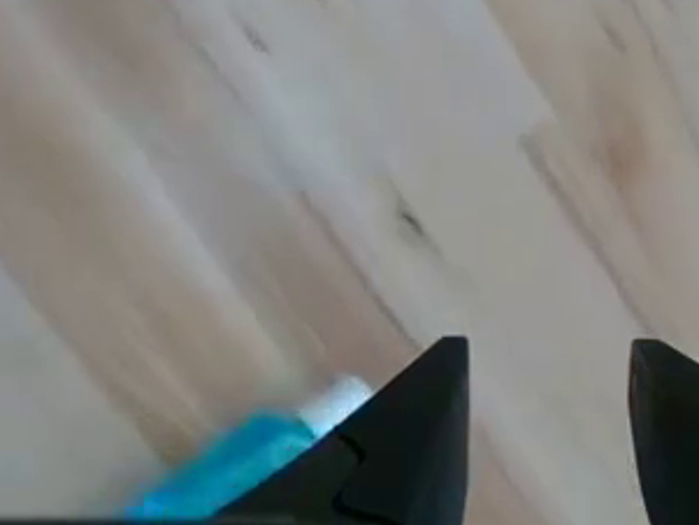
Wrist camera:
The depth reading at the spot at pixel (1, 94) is 9 inches.
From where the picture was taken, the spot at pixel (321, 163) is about 10 inches away.
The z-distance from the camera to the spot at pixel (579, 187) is 11 inches.
